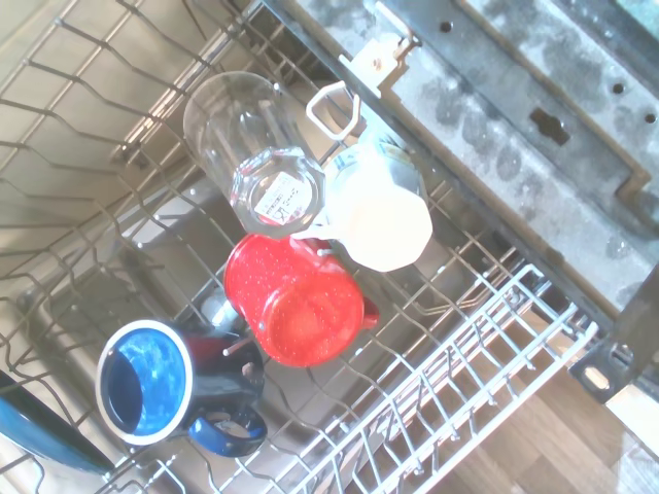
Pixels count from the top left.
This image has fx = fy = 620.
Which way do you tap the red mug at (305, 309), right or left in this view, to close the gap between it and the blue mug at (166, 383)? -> left
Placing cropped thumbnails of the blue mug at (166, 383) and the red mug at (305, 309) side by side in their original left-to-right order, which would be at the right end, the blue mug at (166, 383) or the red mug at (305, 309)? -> the red mug
